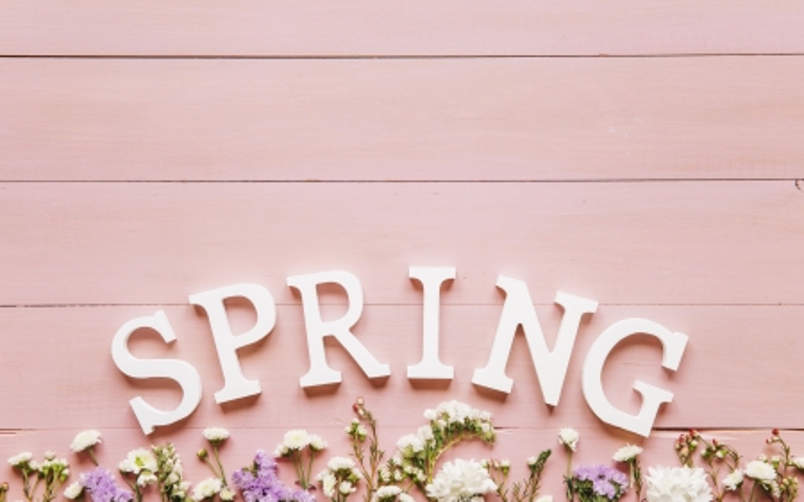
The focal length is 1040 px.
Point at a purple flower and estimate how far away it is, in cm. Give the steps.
Pixel: (599, 483)
Opposite edges: (570, 481), (628, 485)
Span in the image = √((628 - 570)² + (485 - 481)²) = 58 px
Real span ≈ 4.7 cm
Distance = focal length × real span / span in the image = 1040 × 4.7 / 58 = 84.3 cm
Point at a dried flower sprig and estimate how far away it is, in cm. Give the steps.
Pixel: (438, 440)
Opposite edges: (393, 472), (486, 411)
Span in the image = √((486 - 393)² + (472 - 411)²) = 111 px
Real span ≈ 9.2 cm
Distance = focal length × real span / span in the image = 1040 × 9.2 / 111 = 86.2 cm
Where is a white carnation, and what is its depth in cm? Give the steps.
Pixel: (678, 485)
Opposite edges: (647, 483), (710, 488)
Span in the image = √((710 - 647)² + (488 - 483)²) = 63 px
Real span ≈ 5.0 cm
Distance = focal length × real span / span in the image = 1040 × 5.0 / 63 = 82.5 cm
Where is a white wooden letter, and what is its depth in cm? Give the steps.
Pixel: (535, 340)
Opposite edges: (506, 392), (560, 292)
Span in the image = √((560 - 506)² + (392 - 292)²) = 114 px
Real span ≈ 9.4 cm
Distance = focal length × real span / span in the image = 1040 × 9.4 / 114 = 85.8 cm
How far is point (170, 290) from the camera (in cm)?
87.3
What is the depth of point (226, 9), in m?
0.884
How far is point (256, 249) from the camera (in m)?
0.874
